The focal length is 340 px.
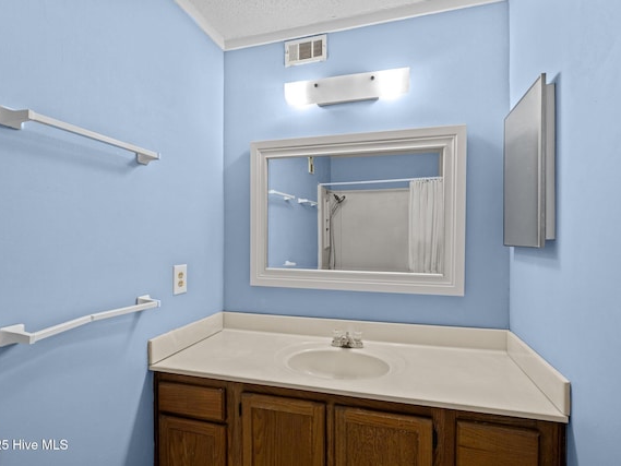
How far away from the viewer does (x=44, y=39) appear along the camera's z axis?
958mm

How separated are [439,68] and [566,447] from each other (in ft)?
4.85

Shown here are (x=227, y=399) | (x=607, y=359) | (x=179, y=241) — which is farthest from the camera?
(x=179, y=241)

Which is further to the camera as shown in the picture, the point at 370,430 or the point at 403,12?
the point at 403,12

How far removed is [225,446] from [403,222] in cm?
117

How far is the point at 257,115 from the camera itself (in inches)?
70.7

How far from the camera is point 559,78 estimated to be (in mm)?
986

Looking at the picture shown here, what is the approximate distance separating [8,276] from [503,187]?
1699 millimetres

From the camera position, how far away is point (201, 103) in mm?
1663

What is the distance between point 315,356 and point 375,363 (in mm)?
270

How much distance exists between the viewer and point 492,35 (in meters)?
1.46

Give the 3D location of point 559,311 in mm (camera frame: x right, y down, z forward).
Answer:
(729, 230, 986)

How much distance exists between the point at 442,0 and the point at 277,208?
121 cm

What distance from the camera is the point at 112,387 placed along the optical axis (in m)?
1.18

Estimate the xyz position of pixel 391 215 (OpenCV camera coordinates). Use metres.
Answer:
(0.38, -0.08, 1.59)

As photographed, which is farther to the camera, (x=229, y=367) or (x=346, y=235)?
(x=346, y=235)

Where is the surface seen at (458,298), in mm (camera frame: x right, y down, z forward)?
(664, 293, 1513)

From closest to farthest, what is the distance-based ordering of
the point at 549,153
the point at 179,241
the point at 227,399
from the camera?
1. the point at 549,153
2. the point at 227,399
3. the point at 179,241

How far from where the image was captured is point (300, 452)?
1.19m

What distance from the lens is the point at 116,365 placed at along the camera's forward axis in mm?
1194

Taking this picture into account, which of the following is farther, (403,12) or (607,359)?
(403,12)

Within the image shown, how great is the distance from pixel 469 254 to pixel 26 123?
1618 millimetres

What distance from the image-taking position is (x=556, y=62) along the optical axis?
3.31 feet
